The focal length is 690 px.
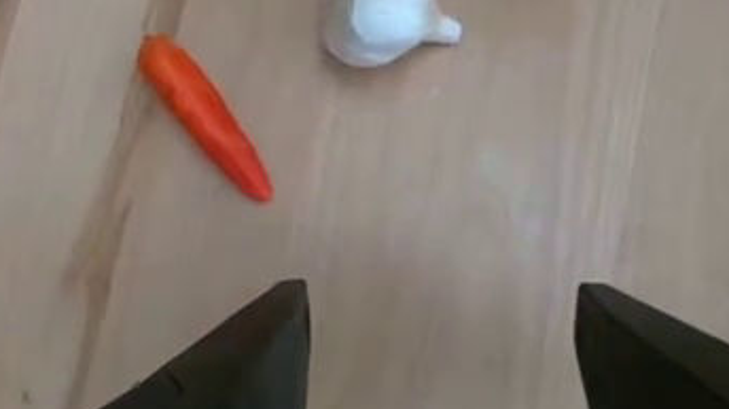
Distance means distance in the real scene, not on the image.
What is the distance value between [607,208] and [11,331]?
0.173m

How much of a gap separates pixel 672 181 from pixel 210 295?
0.453 feet

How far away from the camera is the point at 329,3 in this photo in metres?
0.202

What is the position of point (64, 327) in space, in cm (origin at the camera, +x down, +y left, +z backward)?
(3.4, 8.4, -19.4)

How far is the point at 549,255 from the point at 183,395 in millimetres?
147

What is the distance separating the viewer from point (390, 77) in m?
0.202

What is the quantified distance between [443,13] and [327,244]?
7.7 centimetres

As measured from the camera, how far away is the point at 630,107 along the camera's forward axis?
20.1 cm

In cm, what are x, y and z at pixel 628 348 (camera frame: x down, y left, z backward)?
(1.8, -3.4, -8.6)

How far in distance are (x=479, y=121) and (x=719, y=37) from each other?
7.8 centimetres

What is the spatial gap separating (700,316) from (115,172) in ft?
0.569

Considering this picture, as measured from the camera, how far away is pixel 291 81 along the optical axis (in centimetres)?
20.1

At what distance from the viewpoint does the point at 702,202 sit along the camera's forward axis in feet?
0.650

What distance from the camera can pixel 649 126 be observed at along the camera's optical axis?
7.88 inches

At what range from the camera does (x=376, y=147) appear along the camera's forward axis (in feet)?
0.655

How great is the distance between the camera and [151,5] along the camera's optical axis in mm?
203

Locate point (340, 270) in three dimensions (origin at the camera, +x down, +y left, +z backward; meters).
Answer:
(0.019, 0.007, -0.196)

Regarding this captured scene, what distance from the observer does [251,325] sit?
88mm
